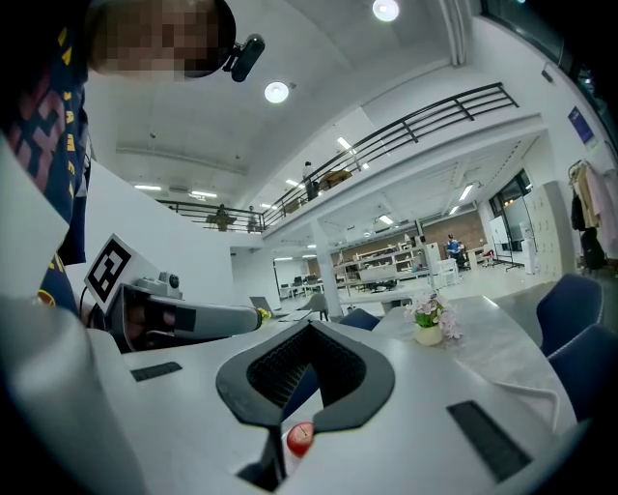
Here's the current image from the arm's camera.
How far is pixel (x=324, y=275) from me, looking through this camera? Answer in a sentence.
The depth is 3.36 m.
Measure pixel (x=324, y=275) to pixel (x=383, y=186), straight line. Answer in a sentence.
They're about 2.24 m apart.
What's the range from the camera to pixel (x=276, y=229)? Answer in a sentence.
It's roughly 4.62 m from the lens.
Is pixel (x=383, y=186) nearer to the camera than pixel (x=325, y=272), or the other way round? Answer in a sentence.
I'd say pixel (x=383, y=186).
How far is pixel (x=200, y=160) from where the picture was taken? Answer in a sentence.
It's roughly 4.30 m from the lens.
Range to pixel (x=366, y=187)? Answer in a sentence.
The depth is 2.60 m.
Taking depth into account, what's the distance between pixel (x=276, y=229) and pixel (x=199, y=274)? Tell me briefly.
Around 2.79 m.
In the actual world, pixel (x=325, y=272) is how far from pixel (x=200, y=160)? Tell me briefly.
Somewhere around 6.14 m.
